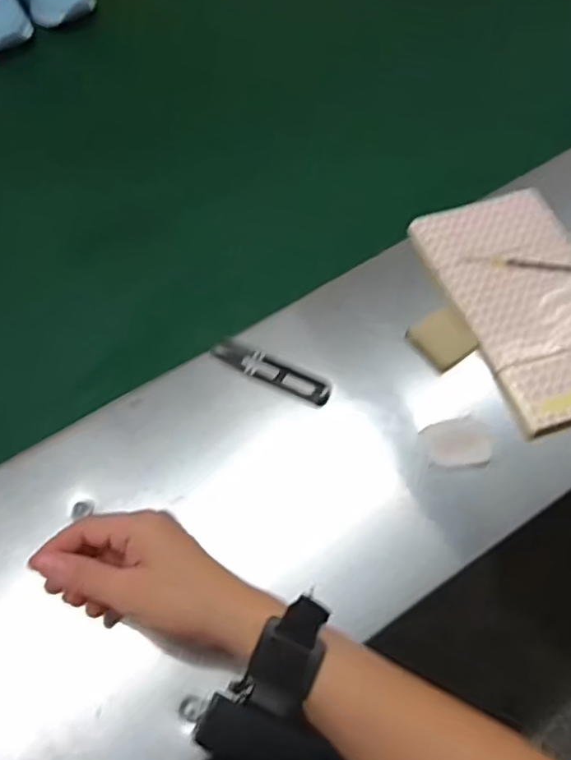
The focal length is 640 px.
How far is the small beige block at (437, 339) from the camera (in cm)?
51.1
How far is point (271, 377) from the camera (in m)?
0.50
